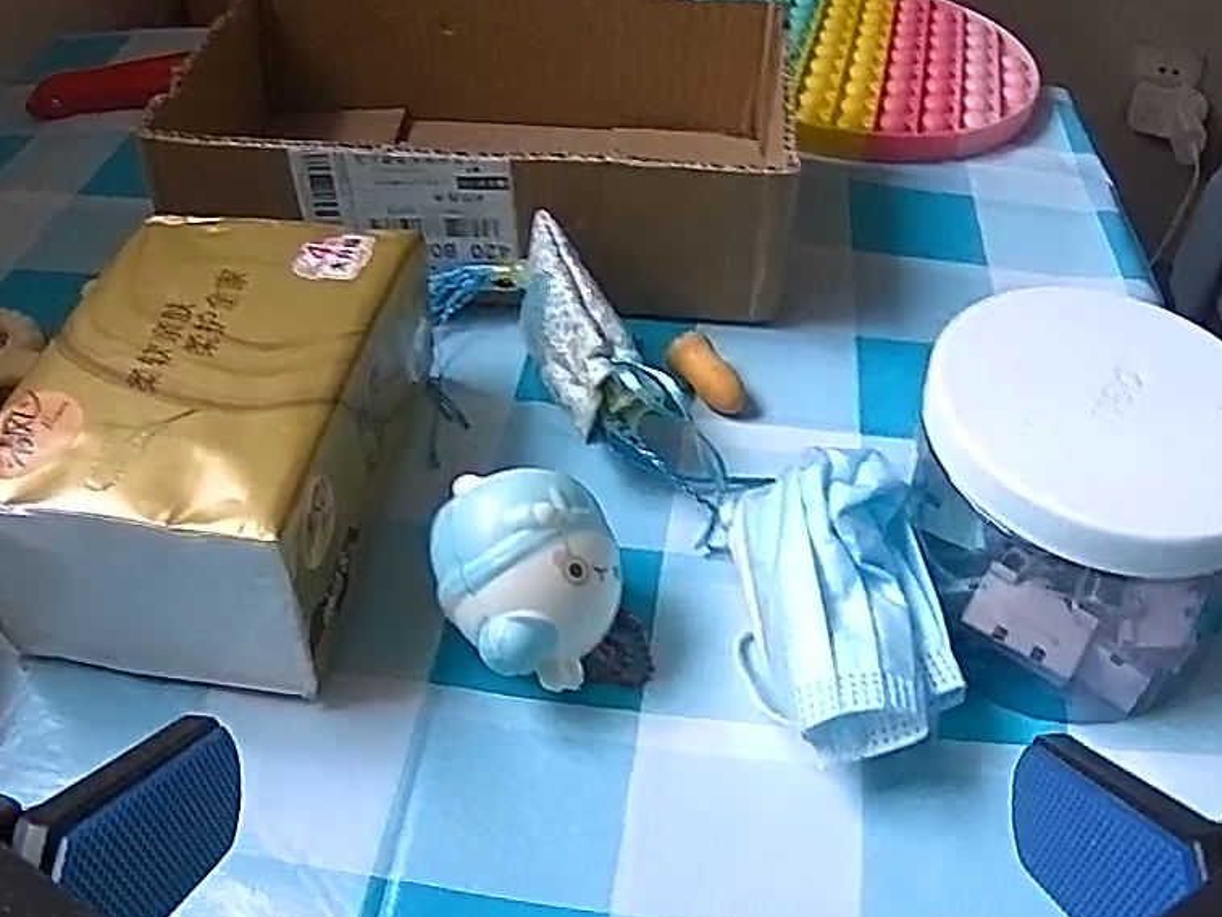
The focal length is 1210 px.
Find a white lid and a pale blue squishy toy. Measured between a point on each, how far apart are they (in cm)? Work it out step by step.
White lid: at (1101, 467), depth ≈ 26.8 cm
Pale blue squishy toy: at (531, 572), depth ≈ 28.1 cm
Offset in the image plane ≈ 13.6 cm
Depth offset = 28.1 - 26.8 = 1.3 cm
Straight-line distance = √(offset in the image plane² + depth offset²) = √(13.6² + 1.3²) = 13.7 cm
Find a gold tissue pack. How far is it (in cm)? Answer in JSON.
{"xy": [205, 435], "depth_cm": 28.1}
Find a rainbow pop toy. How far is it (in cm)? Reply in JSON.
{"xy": [899, 71], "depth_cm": 56.4}
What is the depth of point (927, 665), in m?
0.283
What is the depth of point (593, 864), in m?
0.268
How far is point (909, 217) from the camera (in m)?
0.485
